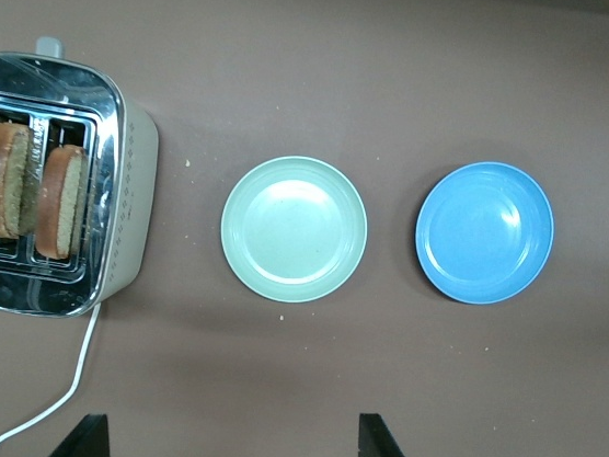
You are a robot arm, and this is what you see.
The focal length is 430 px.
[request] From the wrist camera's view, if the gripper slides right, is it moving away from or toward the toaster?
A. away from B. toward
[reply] A. away from
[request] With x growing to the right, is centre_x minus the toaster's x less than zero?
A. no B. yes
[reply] A. no
